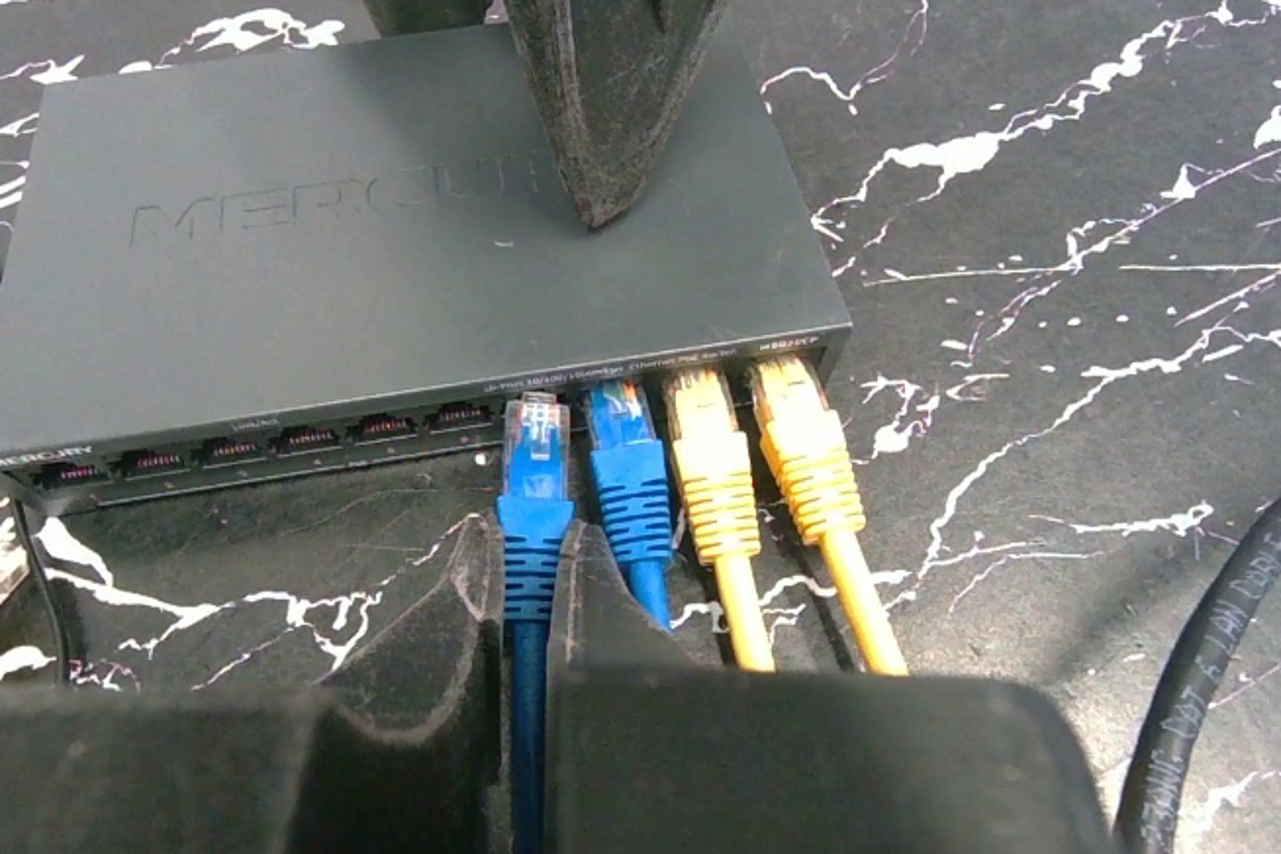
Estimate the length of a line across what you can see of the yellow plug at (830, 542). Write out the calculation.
Actual size ~ 5.4 cm
Endpoints: (779, 356), (862, 655)
Apparent size = sqrt((862 - 779)**2 + (655 - 356)**2) = 310 px
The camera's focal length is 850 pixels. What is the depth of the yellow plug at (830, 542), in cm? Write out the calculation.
Distance from the camera = focal length * actual size / apparent size = 850 * 5.4 / 310 = 14.8 cm
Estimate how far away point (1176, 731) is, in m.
0.12
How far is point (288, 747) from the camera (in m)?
0.04
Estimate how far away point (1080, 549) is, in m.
0.16
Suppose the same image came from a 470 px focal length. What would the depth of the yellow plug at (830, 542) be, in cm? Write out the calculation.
Distance from the camera = focal length * actual size / apparent size = 470 * 5.4 / 310 = 8.2 cm
